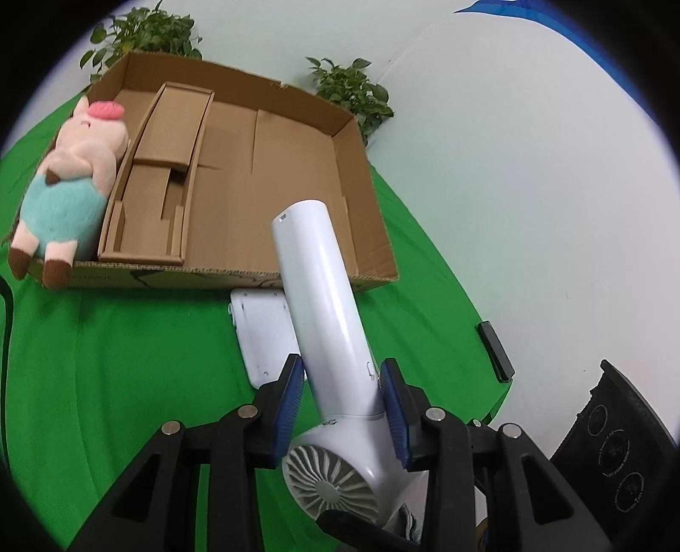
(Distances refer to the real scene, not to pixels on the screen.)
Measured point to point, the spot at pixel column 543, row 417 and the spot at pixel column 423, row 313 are 0.470 meters apart.
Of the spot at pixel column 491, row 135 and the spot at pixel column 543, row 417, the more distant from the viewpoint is the spot at pixel column 491, row 135.
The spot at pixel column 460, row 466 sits 0.051 meters from the camera.
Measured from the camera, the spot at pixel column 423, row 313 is 0.476 meters away.
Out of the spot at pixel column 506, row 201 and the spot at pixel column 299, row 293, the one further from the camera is the spot at pixel column 506, row 201.
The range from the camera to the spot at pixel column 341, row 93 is 0.841 meters.
